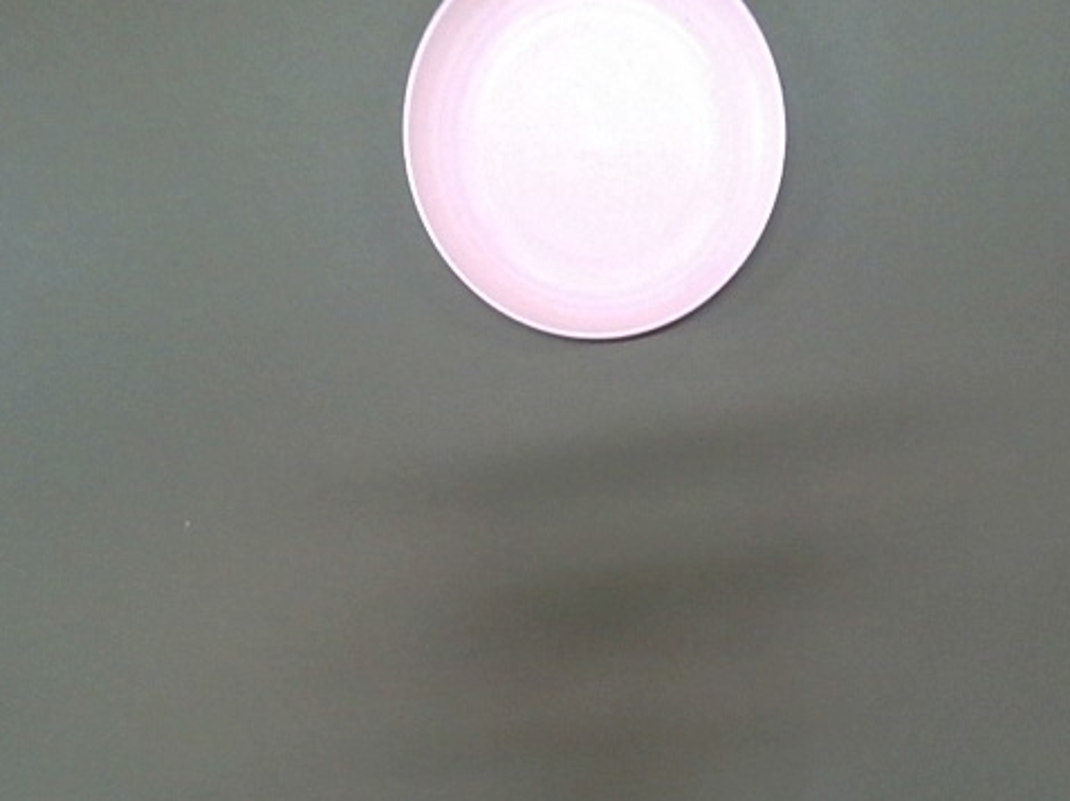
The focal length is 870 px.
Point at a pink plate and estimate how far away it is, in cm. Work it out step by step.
Location: (595, 124)
Opposite edges: (407, 159), (781, 159)
Size in pixels = 781 - 407 = 374 px
Real size ≈ 19.5 cm
Distance = focal length × real size / size in pixels = 870 × 19.5 / 374 = 45.4 cm
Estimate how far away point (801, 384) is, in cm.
50.4
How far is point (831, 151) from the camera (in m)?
0.466
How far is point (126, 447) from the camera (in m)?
0.526
